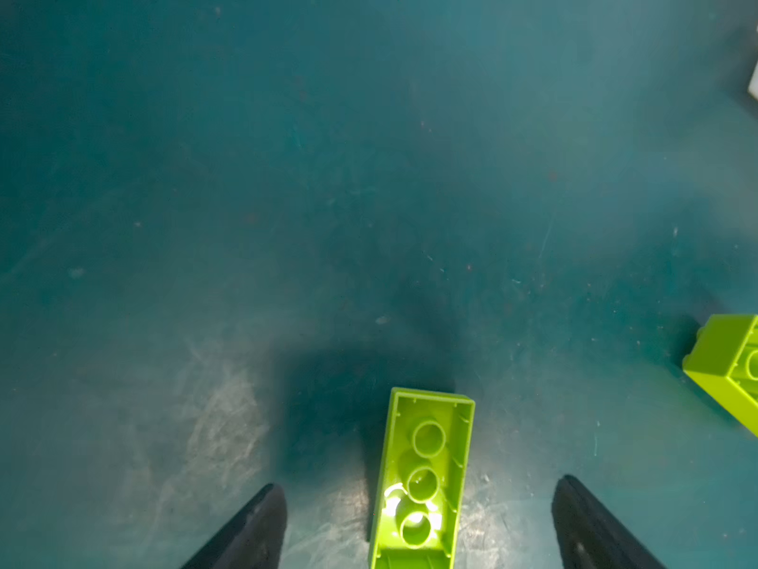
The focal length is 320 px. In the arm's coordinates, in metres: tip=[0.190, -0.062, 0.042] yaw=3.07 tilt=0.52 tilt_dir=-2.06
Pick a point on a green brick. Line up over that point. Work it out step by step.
Green brick: pixel (428, 423)
Spot straight below the gripper: (395, 459)
Error right in the picture ~ 0.012 m
Error up in the picture ~ 0.013 m
Picture right, in the arm's axes = (cos(yaw), sin(yaw)) = (cos(3.07), sin(3.07)) = (-0.997, 0.072)
Picture up, in the arm's axes = (-sin(yaw), cos(yaw)) = (-0.072, -0.997)
Move = error right * picture right + error up * picture up = 0.012 * (-0.997, 0.072) + 0.013 * (-0.072, -0.997) = (-0.013, -0.012) m
Target = tip + move = (0.190, -0.062) + (-0.013, -0.012) = (0.177, -0.074) m
Distance to move = sqrt((-0.013)**2 + (-0.012)**2) = 0.018 m
Lined up before the move (within 0.02 m)? 0.018 < 0.02, so yes
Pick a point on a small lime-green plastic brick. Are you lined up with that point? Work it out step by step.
Small lime-green plastic brick: pixel (744, 366)
Spot straight below the gripper: (395, 459)
Error right in the picture ~ 0.156 m
Error up in the picture ~ 0.029 m
Picture right, in the arm's axes = (cos(yaw), sin(yaw)) = (cos(3.07), sin(3.07)) = (-0.997, 0.072)
Picture up, in the arm's axes = (-sin(yaw), cos(yaw)) = (-0.072, -0.997)
Move = error right * picture right + error up * picture up = 0.156 * (-0.997, 0.072) + 0.029 * (-0.072, -0.997) = (-0.158, -0.018) m
Target = tip + move = (0.190, -0.062) + (-0.158, -0.018) = (0.032, -0.080) m
Distance to move = sqrt((-0.158)**2 + (-0.018)**2) = 0.159 m
Lined up (within 0.02 m)? 0.159 >= 0.02, so no
